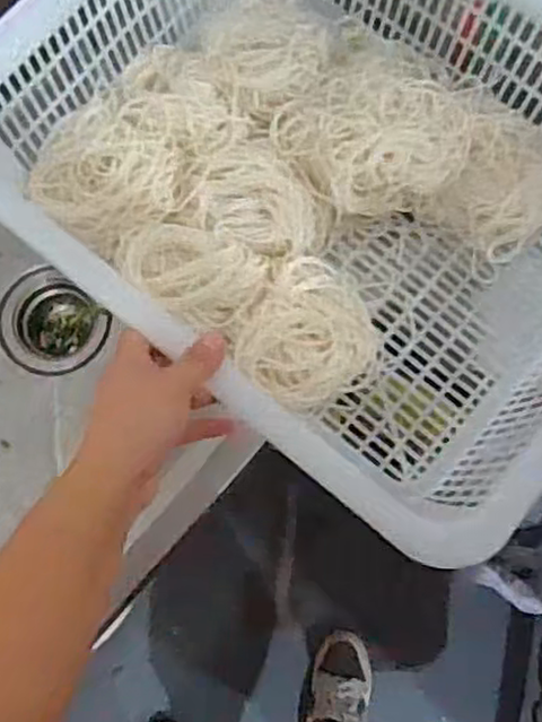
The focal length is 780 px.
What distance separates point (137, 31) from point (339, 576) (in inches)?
37.27

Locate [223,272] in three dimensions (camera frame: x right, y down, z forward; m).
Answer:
(-0.034, -0.063, 0.573)

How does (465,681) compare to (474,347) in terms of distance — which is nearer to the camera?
(474,347)

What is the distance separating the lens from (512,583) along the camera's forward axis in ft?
3.450

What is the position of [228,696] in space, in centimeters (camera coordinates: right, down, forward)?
(-7.0, 56.5, 129.3)

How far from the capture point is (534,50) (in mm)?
562

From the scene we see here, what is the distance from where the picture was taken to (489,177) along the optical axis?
59.3 centimetres

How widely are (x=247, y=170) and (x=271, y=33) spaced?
11.0cm

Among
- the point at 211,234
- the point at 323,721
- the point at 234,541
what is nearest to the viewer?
the point at 211,234

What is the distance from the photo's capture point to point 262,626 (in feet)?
4.309

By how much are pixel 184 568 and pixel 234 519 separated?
11.9 cm

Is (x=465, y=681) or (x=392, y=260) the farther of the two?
(x=465, y=681)

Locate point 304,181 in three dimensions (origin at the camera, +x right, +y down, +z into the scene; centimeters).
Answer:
(2.6, -13.8, 61.5)

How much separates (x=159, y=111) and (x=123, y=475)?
312mm

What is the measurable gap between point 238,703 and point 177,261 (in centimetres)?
96.3

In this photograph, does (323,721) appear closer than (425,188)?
No

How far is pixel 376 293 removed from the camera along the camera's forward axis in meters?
0.615

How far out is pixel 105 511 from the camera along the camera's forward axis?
39.4cm

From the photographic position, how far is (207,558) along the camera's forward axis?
133.3 centimetres

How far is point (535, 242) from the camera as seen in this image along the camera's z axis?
0.621 meters

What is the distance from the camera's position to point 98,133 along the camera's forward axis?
587 mm

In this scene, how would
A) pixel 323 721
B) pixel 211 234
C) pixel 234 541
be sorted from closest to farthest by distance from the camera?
1. pixel 211 234
2. pixel 323 721
3. pixel 234 541

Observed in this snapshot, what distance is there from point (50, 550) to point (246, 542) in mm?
988
